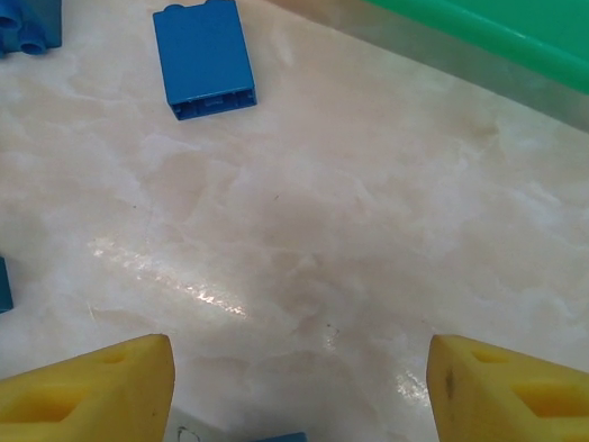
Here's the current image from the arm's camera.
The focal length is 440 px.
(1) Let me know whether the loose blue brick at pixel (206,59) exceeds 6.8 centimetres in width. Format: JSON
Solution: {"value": false}
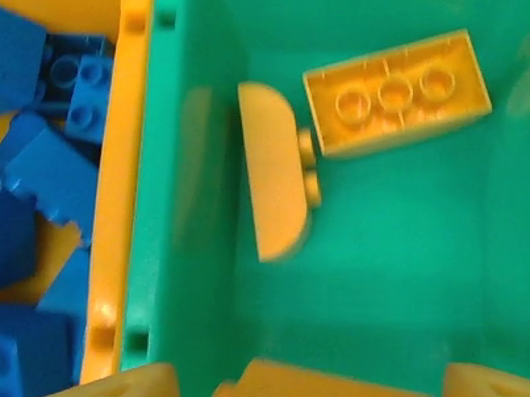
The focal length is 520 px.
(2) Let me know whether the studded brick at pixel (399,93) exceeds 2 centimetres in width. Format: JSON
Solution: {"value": true}
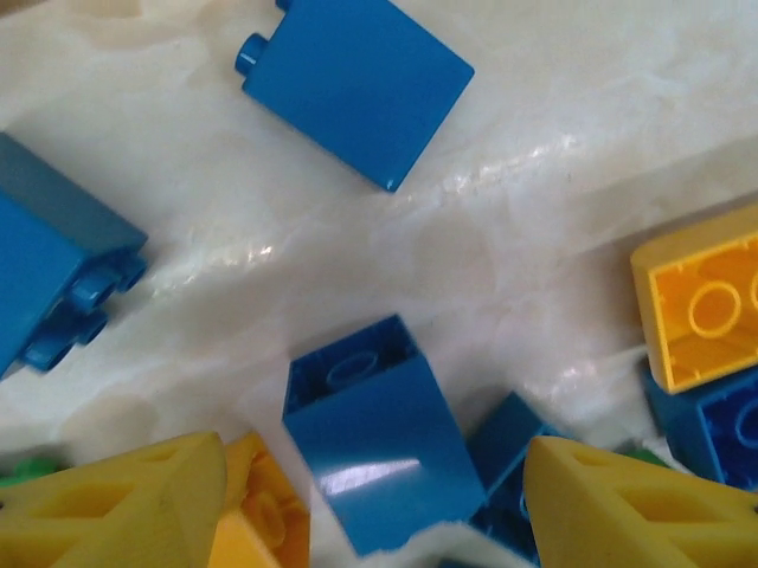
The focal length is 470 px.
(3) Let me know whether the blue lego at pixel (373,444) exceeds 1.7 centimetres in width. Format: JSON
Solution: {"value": true}
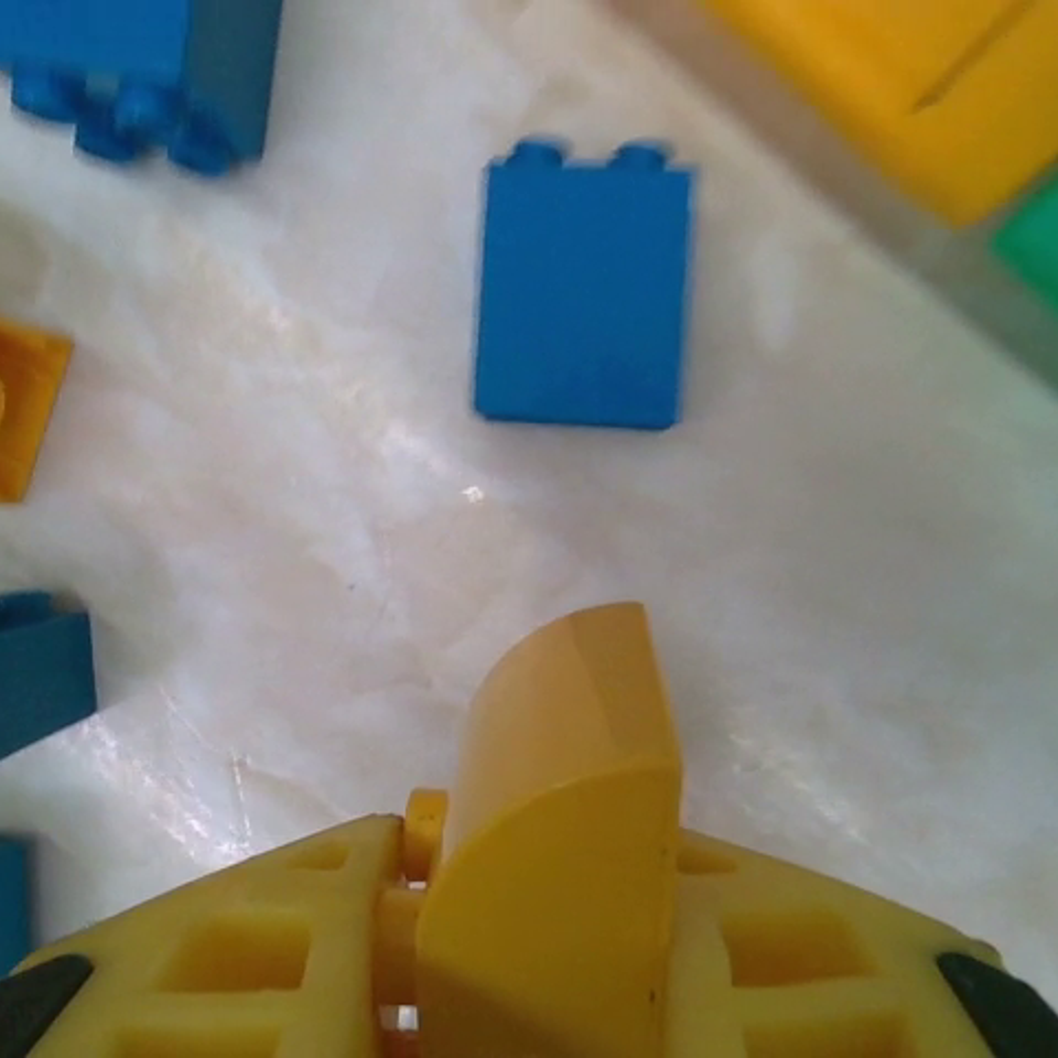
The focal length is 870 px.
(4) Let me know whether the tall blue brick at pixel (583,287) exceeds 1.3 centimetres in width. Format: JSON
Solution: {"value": true}
